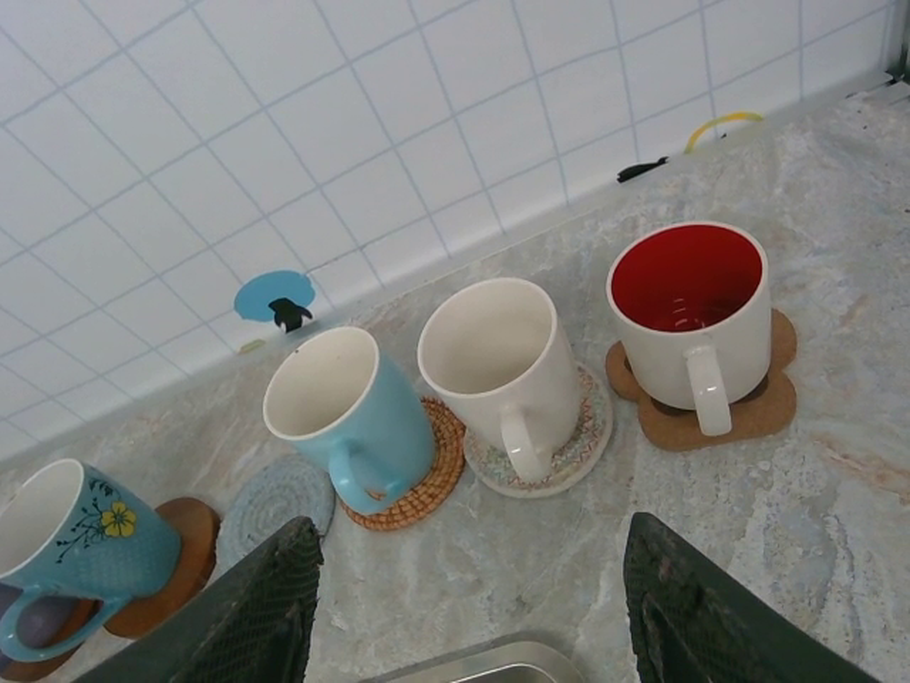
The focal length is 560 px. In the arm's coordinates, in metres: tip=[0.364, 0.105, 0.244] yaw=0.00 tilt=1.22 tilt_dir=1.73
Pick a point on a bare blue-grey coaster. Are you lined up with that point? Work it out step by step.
Bare blue-grey coaster: pixel (277, 505)
Going straight down, the gripper lands: below the picture
Offset right in the picture ≈ -0.263 m
Offset up in the picture ≈ 0.157 m
Picture right, in the arm's axes = (cos(yaw), sin(yaw)) = (cos(0.00), sin(0.00)) = (1.000, 0.000)
Picture up, in the arm's axes = (-sin(yaw), cos(yaw)) = (0.000, 1.000)
Move = offset right * picture right + offset up * picture up = -0.263 * (1.000, 0.000) + 0.157 * (0.000, 1.000) = (-0.263, 0.157) m
Goal = tip + move = (0.364, 0.105) + (-0.263, 0.157) = (0.101, 0.262) m
Distance to move = sqrt((-0.263)^2 + 0.157^2) = 0.306 m
Lined up (within 0.02 m)? 0.306 >= 0.02, so no
